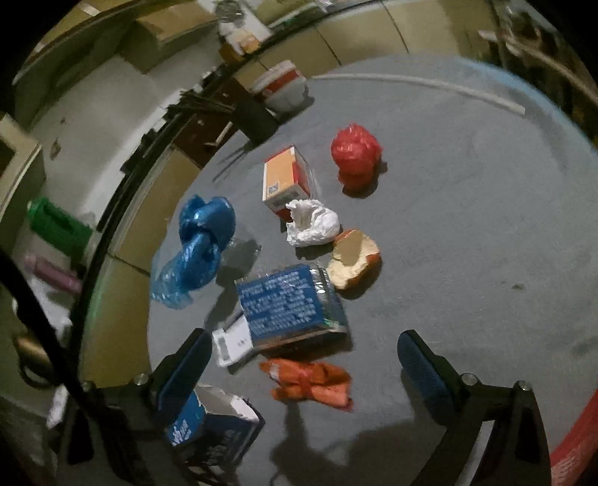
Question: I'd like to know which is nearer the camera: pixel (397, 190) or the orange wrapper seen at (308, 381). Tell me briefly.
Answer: The orange wrapper seen at (308, 381) is closest.

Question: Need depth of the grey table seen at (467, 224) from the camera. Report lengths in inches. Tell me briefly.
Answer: Somewhere near 6.1 inches.

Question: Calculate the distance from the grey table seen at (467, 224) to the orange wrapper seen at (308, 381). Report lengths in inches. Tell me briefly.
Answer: About 7.0 inches apart.

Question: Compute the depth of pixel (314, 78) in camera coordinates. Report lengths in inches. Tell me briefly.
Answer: Looks like 19.8 inches.

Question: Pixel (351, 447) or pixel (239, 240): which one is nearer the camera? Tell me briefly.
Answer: Pixel (351, 447) sits closer.

